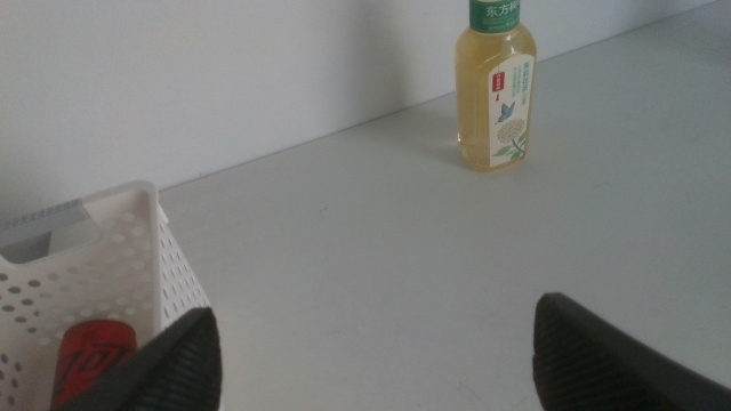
What's the depth of the white dustbin at <111, 244> in this frame, in mm? Format: JSON
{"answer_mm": 407}
What is the depth value of the tea bottle at <496, 96>, in mm? Format: JSON
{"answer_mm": 450}
How much distance separates the camera from pixel <679, 97>, in mm? Format: JSON
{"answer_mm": 547}
